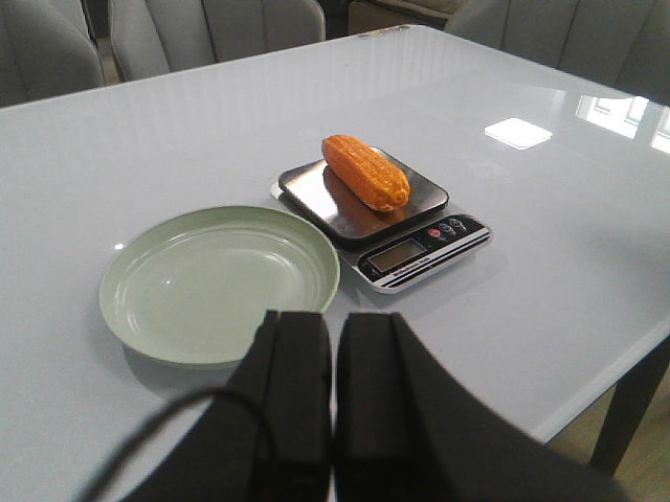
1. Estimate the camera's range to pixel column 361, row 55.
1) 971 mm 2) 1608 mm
1
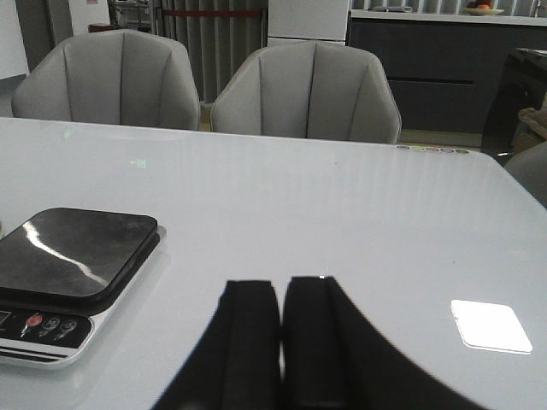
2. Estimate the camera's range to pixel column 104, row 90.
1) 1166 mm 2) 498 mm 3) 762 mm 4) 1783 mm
1
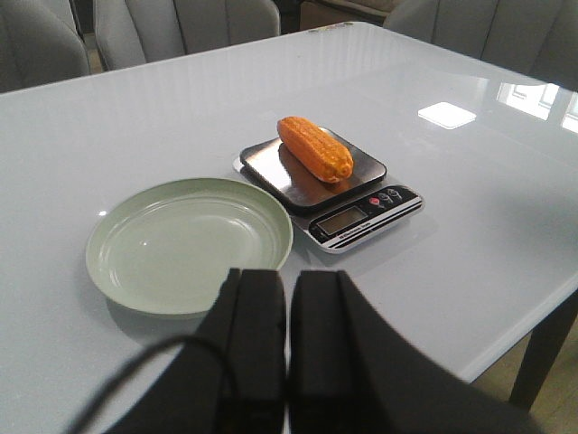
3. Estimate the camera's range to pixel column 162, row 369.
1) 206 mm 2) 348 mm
2
